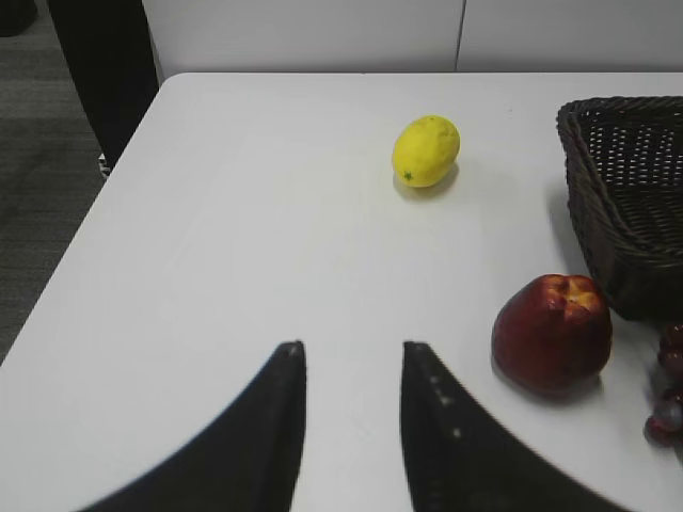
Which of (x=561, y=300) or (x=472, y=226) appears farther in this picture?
(x=472, y=226)

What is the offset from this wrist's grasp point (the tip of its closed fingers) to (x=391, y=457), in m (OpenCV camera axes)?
(0.029, 0.105, 0.219)

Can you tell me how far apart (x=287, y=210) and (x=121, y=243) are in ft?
0.502

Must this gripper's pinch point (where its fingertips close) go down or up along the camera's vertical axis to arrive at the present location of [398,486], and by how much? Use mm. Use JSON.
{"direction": "down", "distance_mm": 118}

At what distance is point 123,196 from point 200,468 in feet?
1.636

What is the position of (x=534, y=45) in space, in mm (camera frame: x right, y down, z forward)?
(230, -231, 633)

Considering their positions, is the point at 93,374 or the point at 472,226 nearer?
the point at 93,374

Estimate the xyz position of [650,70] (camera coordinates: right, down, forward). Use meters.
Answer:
(0.375, -0.204, 0.643)

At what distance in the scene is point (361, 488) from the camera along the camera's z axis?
0.327 metres

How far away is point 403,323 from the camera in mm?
405

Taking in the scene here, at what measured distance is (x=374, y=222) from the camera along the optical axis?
0.480m

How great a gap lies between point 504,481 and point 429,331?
336 mm

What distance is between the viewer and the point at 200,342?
1.322ft

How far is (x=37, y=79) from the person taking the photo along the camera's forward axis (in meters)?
1.972

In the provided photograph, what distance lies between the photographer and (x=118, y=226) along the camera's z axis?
494 millimetres

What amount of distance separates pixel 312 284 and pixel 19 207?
141.3 cm

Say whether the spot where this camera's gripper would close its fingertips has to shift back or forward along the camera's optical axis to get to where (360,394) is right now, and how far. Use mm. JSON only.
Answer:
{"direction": "forward", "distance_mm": 248}

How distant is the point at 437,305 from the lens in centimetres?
41.4

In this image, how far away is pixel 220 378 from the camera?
382 millimetres

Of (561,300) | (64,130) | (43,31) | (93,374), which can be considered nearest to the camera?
(561,300)

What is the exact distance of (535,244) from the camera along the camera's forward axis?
1.478 ft

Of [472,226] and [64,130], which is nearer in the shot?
[472,226]

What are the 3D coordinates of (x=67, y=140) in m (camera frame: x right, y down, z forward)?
(-0.887, -0.319, 1.717)

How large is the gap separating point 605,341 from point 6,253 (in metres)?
1.501

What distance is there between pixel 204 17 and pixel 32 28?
2063 millimetres

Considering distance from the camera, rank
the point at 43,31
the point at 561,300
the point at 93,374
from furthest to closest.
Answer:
the point at 43,31 → the point at 93,374 → the point at 561,300

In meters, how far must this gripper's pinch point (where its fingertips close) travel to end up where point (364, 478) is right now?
0.240
